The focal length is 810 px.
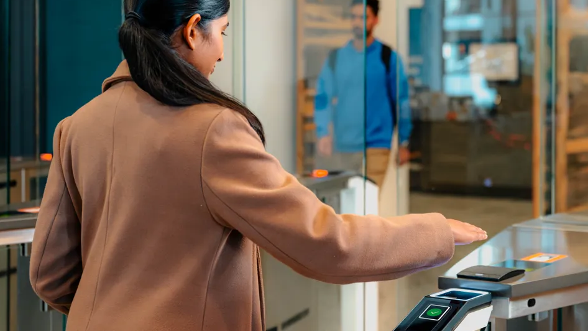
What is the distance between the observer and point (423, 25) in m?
4.44

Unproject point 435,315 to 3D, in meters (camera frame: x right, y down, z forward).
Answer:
(0.22, 0.24, 1.26)

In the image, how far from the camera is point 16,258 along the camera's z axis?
2544mm

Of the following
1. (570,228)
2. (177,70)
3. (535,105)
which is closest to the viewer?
(177,70)

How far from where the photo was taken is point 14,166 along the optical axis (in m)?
3.32

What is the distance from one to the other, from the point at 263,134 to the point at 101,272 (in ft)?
0.98

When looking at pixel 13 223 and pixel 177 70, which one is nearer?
pixel 177 70

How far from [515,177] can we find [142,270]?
3.28m

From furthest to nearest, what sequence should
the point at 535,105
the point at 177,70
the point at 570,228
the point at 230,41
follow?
1. the point at 535,105
2. the point at 230,41
3. the point at 570,228
4. the point at 177,70

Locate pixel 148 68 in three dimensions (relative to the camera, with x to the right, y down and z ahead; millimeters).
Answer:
(-195, -130, 1089)

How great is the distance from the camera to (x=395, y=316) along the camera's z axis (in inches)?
136

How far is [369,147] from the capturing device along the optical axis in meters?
3.74

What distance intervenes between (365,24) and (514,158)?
6.24 feet

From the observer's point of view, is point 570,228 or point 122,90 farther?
point 570,228

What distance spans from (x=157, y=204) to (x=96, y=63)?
216cm

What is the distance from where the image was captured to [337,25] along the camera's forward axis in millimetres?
2873

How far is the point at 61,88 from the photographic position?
10.8 feet

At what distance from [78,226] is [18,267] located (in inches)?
52.1

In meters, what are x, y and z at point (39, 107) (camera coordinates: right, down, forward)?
(-1.06, -0.24, 3.38)

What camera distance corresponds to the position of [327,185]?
2.82m

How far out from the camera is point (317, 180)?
281cm

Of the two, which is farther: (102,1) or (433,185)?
(433,185)

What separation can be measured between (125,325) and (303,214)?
292mm
